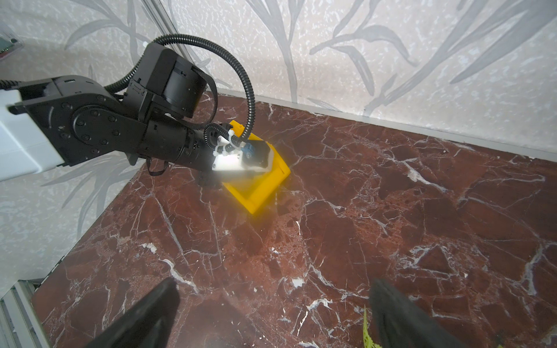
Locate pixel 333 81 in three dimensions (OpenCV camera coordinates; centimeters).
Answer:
(14.9, -21.5, 47.8)

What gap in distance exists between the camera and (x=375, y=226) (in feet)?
1.170

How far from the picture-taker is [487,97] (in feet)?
1.154

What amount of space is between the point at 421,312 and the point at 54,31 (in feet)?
2.385

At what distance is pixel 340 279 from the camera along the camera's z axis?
33.2cm

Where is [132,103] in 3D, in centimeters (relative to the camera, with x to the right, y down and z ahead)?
(-16.4, -7.8, 22.8)

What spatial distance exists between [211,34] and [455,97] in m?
0.602

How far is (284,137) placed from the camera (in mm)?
511

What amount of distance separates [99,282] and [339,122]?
66.4 cm

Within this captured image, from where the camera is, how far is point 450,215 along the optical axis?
337 mm

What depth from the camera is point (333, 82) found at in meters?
0.481

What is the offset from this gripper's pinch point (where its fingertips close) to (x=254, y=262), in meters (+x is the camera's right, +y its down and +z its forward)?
(-0.036, 0.108, 0.284)

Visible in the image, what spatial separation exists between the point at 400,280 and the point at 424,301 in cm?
3.6

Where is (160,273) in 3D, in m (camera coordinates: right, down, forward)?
(-0.240, 0.196, 0.416)

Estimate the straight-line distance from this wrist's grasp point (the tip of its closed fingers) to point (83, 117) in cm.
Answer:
21.9

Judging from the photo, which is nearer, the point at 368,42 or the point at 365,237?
the point at 365,237

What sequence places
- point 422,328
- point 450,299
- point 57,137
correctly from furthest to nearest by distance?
point 450,299 → point 57,137 → point 422,328

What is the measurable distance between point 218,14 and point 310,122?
0.347 meters

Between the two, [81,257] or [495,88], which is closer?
[495,88]

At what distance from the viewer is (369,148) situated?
17.19 inches

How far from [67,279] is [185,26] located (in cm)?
69.5

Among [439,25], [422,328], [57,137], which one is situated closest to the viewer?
[422,328]

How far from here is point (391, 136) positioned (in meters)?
0.436

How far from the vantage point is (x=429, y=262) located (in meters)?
0.313

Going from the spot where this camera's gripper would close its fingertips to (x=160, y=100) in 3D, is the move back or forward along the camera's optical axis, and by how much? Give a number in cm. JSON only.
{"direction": "forward", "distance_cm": 13.9}

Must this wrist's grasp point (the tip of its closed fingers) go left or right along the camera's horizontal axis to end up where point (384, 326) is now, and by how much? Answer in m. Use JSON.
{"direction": "right", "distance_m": 0.048}

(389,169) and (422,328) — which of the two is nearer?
(422,328)
